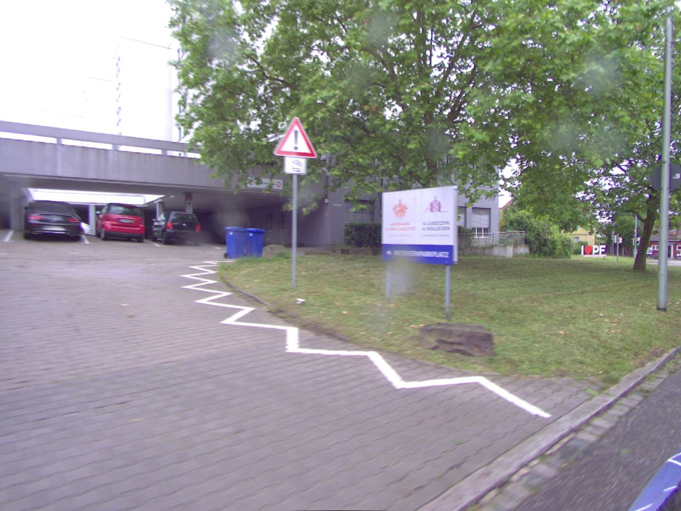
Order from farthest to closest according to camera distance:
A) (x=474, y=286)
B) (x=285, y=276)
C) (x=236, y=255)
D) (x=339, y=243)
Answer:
(x=339, y=243) > (x=236, y=255) > (x=474, y=286) > (x=285, y=276)

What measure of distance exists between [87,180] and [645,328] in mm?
20130

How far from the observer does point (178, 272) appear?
10133mm

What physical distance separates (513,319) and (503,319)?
0.17 meters

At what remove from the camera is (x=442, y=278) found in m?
11.2

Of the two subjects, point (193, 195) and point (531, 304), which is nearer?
point (531, 304)

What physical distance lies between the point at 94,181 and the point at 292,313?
1605cm

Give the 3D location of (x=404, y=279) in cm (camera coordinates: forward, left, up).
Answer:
(1112, -169, -60)

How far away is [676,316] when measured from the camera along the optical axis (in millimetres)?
8353

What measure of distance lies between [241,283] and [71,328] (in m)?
3.96

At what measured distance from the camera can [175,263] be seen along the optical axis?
11.7 meters

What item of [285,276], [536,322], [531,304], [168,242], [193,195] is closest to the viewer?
[536,322]

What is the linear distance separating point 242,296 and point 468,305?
426 cm

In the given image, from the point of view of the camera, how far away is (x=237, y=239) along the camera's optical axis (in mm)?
14523

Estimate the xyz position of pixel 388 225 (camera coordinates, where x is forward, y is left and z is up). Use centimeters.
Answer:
(763, -86, 53)

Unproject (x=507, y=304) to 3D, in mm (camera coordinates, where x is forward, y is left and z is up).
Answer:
(8471, -3347, -951)

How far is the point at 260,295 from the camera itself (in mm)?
7799

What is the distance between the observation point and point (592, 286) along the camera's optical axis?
12818 mm

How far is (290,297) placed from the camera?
7675mm

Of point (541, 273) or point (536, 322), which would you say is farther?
point (541, 273)

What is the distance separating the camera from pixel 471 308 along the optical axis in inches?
304

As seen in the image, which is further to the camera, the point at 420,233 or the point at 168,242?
the point at 168,242

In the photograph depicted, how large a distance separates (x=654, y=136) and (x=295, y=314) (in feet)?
54.5
